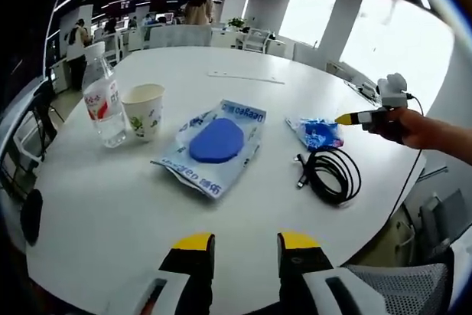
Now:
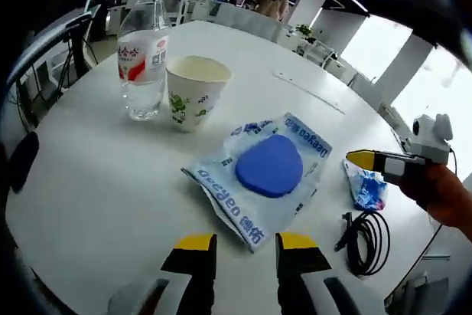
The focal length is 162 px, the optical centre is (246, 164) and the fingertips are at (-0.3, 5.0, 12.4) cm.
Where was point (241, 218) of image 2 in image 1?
[200, 180]
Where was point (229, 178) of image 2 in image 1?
[186, 160]
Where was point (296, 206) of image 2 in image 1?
[243, 161]
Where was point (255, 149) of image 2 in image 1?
[202, 134]
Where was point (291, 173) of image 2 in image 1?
[235, 141]
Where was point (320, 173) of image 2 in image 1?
[260, 133]
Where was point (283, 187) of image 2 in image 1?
[230, 152]
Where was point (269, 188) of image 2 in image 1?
[219, 156]
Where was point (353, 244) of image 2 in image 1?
[316, 179]
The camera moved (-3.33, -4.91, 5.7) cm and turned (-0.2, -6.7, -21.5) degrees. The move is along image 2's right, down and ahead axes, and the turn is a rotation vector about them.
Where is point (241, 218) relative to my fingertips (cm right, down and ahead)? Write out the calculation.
In image 1: (200, 180)
Lens distortion: small
Without the rotation = (200, 180) rotated by (0.2, 6.7, 21.5) degrees = (217, 165)
Shift in y = 165 - 218 = -53 px
Pixels from centre = 165 - 164 = 1 px
Depth = (focal length * move down - pixels from centre * move ahead) / shift = (162 * (-4.91) - 1 * 5.7) / (-53) = (-795.42 - 5.7) / (-53) = -801.12 / (-53) = 15.1 cm
Right of the camera: about -0.5 cm
Down from the camera: about 5.2 cm
From the fingertips = (right, down, depth) - fingertips = (-0.5, 5.2, 15.1) - (-0.3, 5.0, 12.4) = (-0.2, 0.2, 2.7) cm
Would closing now pinch that exact spot? no
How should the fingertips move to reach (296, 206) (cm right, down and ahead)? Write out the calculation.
In image 1: (243, 161)
Lens distortion: small
Without the rotation = (243, 161) rotated by (0.2, 6.7, 21.5) degrees = (263, 163)
Shift in y = 163 - 206 = -43 px
Pixels from centre = 163 - 164 = -1 px
Depth = (focal length * move down - pixels from centre * move ahead) / shift = (162 * (-4.91) - (-1) * 5.7) / (-43) = (-795.42 - (-5.7)) / (-43) = -789.72 / (-43) = 18.4 cm
Right of the camera: about 6.0 cm
Down from the camera: about 5.1 cm
From the fingertips = (right, down, depth) - fingertips = (6.0, 5.1, 18.4) - (-0.3, 5.0, 12.4) = (6.3, 0.1, 6.0) cm
Would closing now pinch that exact spot? no
